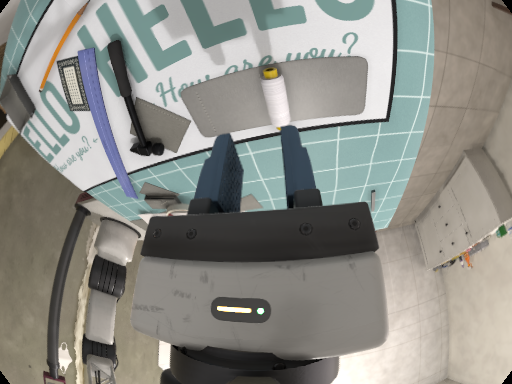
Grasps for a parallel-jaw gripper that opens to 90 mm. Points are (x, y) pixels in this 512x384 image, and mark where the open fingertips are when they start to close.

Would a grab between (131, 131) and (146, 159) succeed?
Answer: Yes

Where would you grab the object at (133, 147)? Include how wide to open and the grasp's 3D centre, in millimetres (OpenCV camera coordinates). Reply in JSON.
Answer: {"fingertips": [[121, 102], [142, 100]], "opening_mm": 32, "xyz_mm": [-147, -107, 171]}

